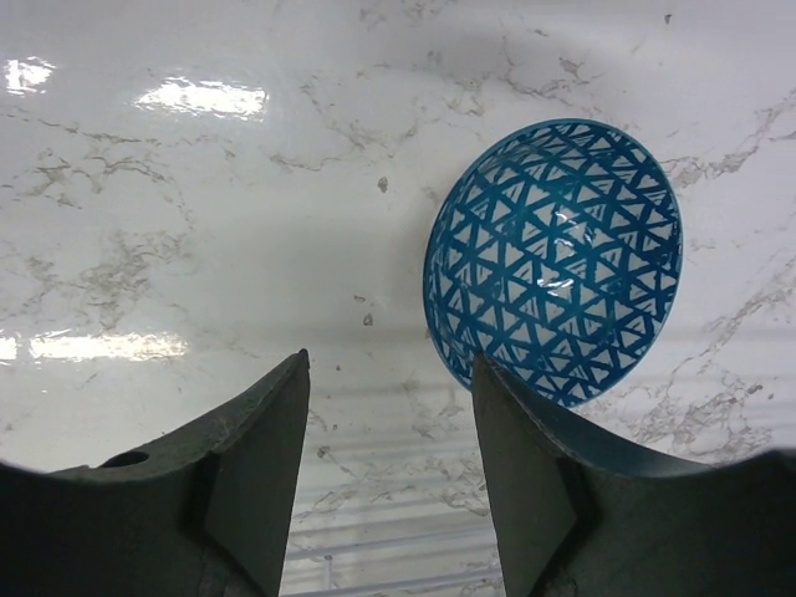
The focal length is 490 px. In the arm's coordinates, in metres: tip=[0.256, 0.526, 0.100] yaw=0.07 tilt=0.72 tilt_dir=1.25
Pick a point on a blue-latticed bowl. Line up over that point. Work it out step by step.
Blue-latticed bowl: at (554, 261)
Where the gripper would land: (333, 308)
Gap right in the picture ≈ 0.104 m
Gap up in the picture ≈ 0.020 m
Picture right, in the arm's axes = (cos(yaw), sin(yaw)) = (cos(0.07), sin(0.07)) = (0.998, 0.070)
Picture up, in the arm's axes = (-sin(yaw), cos(yaw)) = (-0.070, 0.998)
Move = gap right × picture right + gap up × picture up = 0.104 × (0.998, 0.070) + 0.020 × (-0.070, 0.998) = (0.102, 0.027) m
Target = tip + move = (0.256, 0.526) + (0.102, 0.027) = (0.358, 0.553) m
Distance to move = √(0.102² + 0.027²) = 0.106 m
Lined up before the move (within 0.02 m)? 0.106 ≥ 0.02, so no
